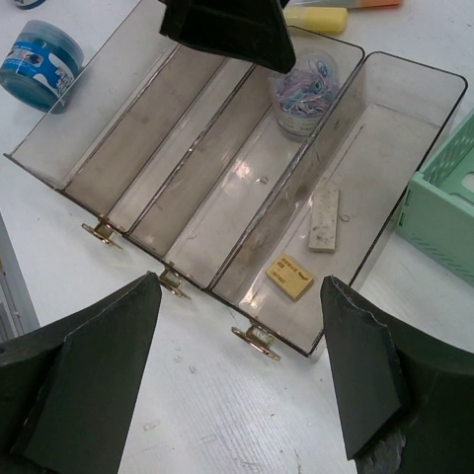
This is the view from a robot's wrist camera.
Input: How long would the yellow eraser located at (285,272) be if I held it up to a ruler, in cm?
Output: 3.4 centimetres
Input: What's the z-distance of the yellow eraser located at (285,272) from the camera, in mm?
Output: 300 millimetres
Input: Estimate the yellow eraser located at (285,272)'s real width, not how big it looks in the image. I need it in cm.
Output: 2.1 centimetres
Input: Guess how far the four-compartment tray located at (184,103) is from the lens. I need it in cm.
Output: 38.5 centimetres
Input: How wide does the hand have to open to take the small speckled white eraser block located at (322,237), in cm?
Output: 2.0 centimetres
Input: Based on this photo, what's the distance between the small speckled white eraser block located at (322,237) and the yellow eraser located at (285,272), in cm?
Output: 4.0 centimetres
